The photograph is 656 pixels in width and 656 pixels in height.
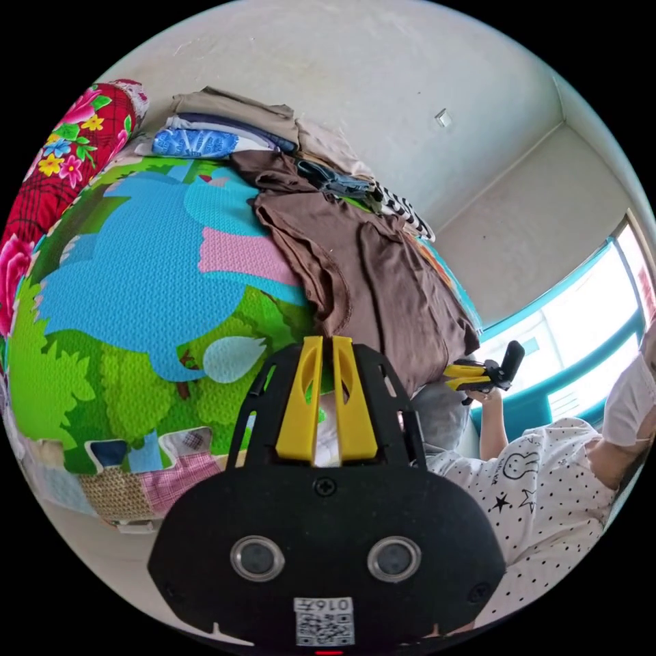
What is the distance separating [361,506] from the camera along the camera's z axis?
40 mm

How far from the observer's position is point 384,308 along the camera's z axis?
0.414 m

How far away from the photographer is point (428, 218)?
1784mm

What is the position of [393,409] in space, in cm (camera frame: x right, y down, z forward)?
(2.6, 3.1, 7.4)

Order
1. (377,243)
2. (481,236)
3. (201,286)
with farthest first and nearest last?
(481,236)
(377,243)
(201,286)

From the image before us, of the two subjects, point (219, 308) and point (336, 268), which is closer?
point (219, 308)

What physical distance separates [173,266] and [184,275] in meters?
0.025

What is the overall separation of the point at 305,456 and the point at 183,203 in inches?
18.49

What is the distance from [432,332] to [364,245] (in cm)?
31.3

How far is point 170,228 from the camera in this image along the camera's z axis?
0.750 ft

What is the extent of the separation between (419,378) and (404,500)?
0.402m

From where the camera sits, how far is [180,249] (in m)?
0.227

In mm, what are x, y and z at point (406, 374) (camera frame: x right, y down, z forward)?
(156, 80, 367)

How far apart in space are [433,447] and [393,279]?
0.601 metres

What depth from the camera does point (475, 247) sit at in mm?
1761

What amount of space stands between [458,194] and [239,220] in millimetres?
2375

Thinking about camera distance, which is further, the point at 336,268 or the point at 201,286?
the point at 336,268

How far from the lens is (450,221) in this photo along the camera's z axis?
1.900 meters

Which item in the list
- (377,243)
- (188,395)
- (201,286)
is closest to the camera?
(188,395)

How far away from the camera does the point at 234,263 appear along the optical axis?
0.894ft

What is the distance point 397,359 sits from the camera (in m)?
0.362

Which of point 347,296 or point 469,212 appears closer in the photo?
point 347,296

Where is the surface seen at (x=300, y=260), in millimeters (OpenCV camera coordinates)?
(-56, -138, 346)
